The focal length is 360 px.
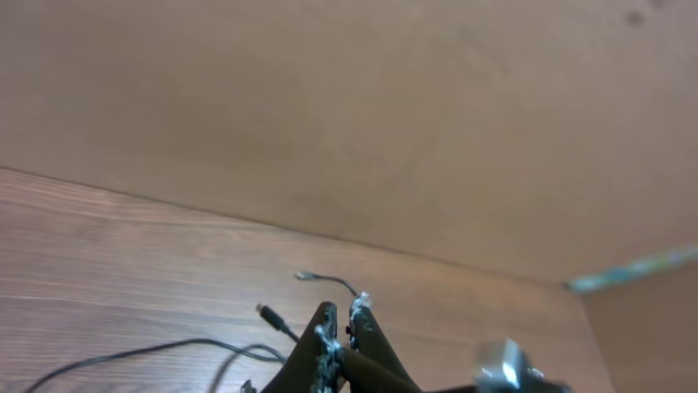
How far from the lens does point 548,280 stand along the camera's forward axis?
35.67 inches

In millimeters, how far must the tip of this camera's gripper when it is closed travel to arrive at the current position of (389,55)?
318

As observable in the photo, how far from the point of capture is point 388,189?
1.806ft

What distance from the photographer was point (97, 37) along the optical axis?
0.332 m

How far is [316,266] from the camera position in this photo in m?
0.631

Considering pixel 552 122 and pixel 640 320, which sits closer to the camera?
pixel 552 122

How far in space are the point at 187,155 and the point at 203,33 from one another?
0.623ft

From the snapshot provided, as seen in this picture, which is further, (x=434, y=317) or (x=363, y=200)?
(x=434, y=317)

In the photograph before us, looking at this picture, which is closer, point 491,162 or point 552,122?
point 552,122

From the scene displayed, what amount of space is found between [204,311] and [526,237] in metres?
0.598

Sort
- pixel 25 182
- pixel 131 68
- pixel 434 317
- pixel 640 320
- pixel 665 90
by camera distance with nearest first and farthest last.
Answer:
pixel 131 68 → pixel 665 90 → pixel 25 182 → pixel 434 317 → pixel 640 320

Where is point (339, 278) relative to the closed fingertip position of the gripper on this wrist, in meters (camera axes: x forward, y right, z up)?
(0.544, -0.018, -0.113)

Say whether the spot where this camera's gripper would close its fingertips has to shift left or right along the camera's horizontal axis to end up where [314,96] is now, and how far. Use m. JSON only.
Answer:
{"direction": "left", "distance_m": 0.039}

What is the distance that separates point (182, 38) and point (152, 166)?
0.719 feet

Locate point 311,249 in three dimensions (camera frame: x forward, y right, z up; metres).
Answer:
(0.643, -0.070, -0.094)

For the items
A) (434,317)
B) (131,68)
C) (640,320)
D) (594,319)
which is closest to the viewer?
(131,68)

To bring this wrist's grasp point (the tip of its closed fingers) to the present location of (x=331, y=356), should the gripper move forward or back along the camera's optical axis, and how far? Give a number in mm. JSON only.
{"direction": "back", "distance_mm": 27}

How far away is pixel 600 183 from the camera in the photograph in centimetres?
55.4

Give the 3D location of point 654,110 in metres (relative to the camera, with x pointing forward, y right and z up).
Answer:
(0.428, 0.372, 0.105)

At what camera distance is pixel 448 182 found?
1.775 ft

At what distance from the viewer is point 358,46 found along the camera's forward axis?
0.347 metres

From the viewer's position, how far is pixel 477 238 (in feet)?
2.296

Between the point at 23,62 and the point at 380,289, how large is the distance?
585mm

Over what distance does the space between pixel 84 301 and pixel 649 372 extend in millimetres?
1105

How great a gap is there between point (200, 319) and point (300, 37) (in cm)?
39.9

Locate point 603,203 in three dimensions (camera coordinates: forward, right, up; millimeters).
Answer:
(605, 437, -11)

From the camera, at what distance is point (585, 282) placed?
3.050 feet
